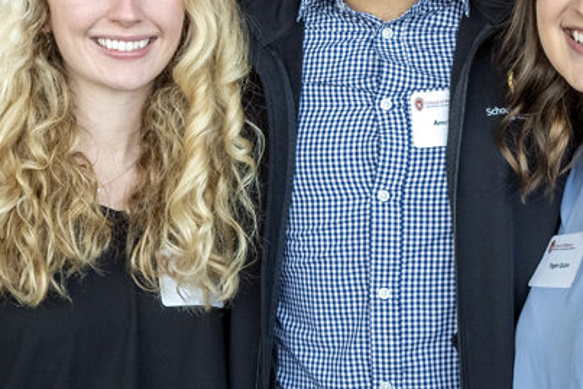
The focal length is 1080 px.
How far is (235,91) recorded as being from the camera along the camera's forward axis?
2114 mm

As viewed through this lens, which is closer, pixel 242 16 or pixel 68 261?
pixel 68 261

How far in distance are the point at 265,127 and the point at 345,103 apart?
0.57 feet

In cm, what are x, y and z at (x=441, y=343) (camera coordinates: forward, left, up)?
(206, -29, -28)

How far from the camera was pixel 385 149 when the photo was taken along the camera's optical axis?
207cm

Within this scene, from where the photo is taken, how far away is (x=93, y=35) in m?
1.89

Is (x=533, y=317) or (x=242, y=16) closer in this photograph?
(x=533, y=317)

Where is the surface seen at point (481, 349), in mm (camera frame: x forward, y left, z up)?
(1958, -344, -281)

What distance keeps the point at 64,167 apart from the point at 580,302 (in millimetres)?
907

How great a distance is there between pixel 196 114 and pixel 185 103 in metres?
0.06

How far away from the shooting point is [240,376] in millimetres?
1977

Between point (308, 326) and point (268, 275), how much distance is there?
0.14 meters

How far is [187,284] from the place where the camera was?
6.20 ft

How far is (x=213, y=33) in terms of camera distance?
204cm

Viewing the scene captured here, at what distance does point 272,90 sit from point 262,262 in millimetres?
340

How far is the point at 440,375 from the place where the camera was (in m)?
2.06

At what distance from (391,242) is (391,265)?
0.04 m

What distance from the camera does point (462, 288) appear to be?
1.97 m

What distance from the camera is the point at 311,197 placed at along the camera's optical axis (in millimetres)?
2108

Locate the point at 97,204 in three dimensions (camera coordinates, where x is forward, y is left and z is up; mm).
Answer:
(1923, 338, -17)
